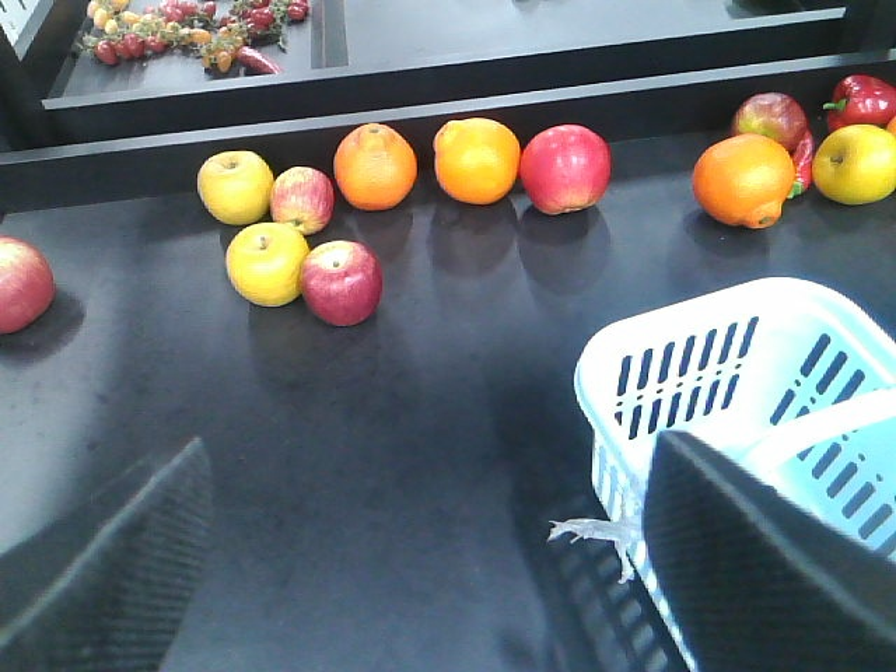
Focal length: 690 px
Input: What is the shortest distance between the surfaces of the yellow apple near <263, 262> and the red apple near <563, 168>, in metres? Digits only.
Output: 0.232
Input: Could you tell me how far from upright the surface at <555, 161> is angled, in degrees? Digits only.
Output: 43
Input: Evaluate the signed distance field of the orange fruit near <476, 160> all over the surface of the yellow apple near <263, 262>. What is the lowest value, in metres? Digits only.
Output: 0.163
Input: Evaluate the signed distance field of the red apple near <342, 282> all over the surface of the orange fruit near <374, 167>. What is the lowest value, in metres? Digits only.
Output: 0.107
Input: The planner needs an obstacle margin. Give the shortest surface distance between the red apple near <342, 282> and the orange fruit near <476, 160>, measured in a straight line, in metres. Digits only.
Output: 0.140
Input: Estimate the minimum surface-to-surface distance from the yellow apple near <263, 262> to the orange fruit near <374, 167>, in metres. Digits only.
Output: 0.093
